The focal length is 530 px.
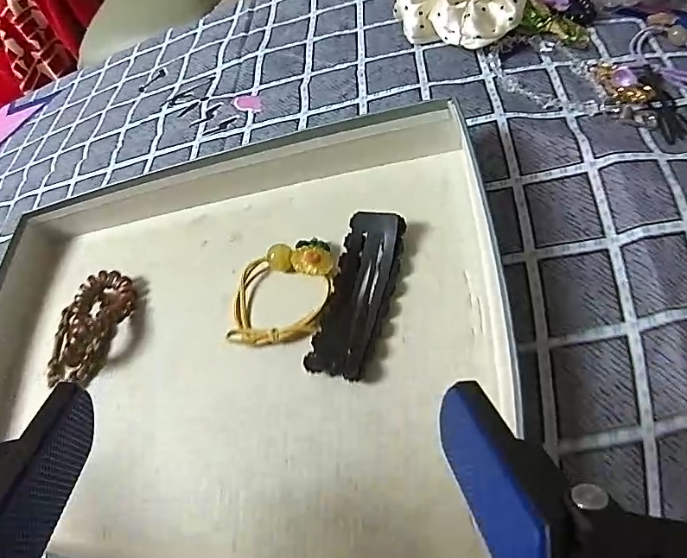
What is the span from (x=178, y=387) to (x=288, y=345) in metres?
0.058

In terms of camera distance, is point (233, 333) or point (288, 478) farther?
point (233, 333)

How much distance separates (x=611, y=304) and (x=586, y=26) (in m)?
0.198

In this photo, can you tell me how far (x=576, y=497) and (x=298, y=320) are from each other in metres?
0.175

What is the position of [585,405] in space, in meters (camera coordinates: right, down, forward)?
(0.094, 0.049, 0.186)

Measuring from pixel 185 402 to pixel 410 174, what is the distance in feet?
0.521

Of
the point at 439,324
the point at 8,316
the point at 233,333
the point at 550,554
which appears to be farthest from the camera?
the point at 8,316

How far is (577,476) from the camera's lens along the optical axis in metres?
0.174

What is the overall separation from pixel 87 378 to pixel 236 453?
106mm

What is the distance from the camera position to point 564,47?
0.282 metres

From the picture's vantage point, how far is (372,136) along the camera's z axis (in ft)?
0.857

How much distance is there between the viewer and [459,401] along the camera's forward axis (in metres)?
0.110

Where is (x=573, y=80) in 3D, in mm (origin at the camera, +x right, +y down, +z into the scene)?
(136, -110, 270)

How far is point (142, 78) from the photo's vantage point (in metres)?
0.435

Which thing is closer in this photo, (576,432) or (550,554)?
(550,554)

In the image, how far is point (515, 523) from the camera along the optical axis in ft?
0.263

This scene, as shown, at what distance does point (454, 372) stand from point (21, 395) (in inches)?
9.71

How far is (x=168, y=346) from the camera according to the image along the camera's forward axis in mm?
257

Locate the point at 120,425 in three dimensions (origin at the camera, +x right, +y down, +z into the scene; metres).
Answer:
(-0.108, 0.074, 0.240)

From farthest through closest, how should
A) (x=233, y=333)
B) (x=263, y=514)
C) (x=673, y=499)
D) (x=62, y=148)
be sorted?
(x=62, y=148) > (x=233, y=333) > (x=263, y=514) > (x=673, y=499)

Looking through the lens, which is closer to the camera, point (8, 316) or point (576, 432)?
point (576, 432)

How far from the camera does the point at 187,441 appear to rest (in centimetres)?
22.5

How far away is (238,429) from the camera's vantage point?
0.222 metres
